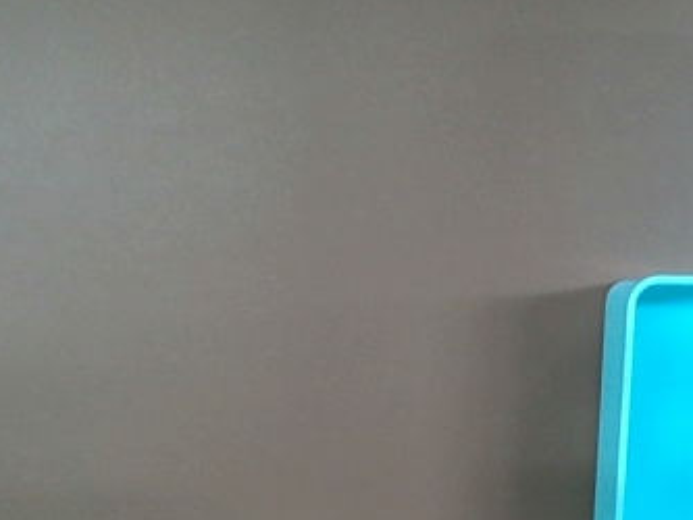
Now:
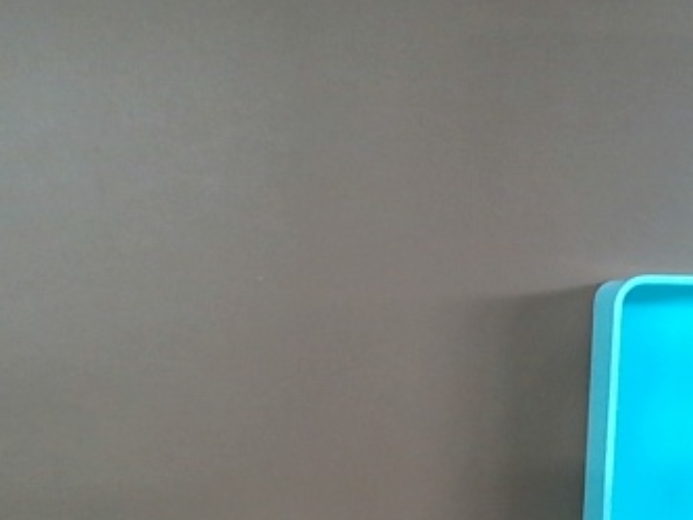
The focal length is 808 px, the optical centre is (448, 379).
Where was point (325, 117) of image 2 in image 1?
[338, 117]
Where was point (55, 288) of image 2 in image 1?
[67, 287]
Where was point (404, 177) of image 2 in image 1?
[416, 177]
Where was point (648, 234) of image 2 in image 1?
[660, 234]
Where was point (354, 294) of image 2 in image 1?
[366, 294]
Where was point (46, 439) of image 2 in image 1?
[59, 438]
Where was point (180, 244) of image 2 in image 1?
[192, 244]
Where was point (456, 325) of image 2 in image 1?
[468, 325]
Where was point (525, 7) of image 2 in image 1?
[538, 7]
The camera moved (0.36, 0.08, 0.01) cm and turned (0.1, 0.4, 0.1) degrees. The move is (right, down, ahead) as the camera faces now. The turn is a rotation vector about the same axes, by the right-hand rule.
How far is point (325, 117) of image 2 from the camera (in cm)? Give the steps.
In image 1: (338, 117)
Lens distortion: small
Corrected for the turn = (338, 117) rotated by (-0.1, -0.4, -0.1) degrees = (332, 118)
Disparity in x = 332 − 325 = 7 px, too small to triangulate
Depth ≈ 46.6 cm
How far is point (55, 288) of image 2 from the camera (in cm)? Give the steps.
In image 1: (67, 287)
Lens distortion: small
Corrected for the turn = (67, 287) rotated by (-0.1, -0.4, -0.1) degrees = (60, 289)
Disparity in x = 60 − 55 = 5 px, too small to triangulate
Depth ≈ 48.2 cm
